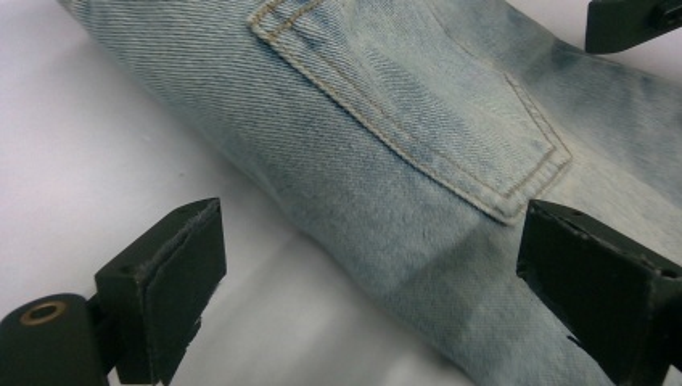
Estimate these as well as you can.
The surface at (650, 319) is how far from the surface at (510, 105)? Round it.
In the real scene, the surface at (510, 105) and the surface at (650, 319) are separated by 5 in, point to point.
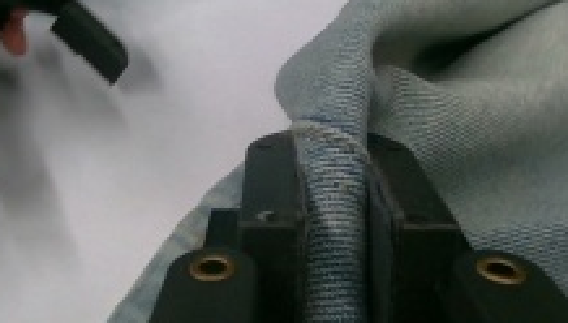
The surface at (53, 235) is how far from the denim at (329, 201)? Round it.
In the real scene, the denim at (329, 201) and the surface at (53, 235) are separated by 7 in, point to point.
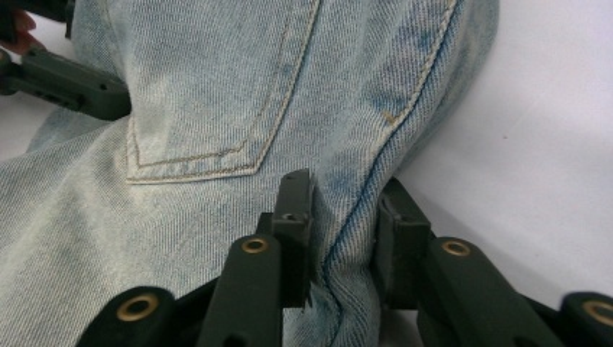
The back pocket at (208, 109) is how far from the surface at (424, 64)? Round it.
In the real scene, the surface at (424, 64) and the back pocket at (208, 109) are separated by 3 in, point to point.
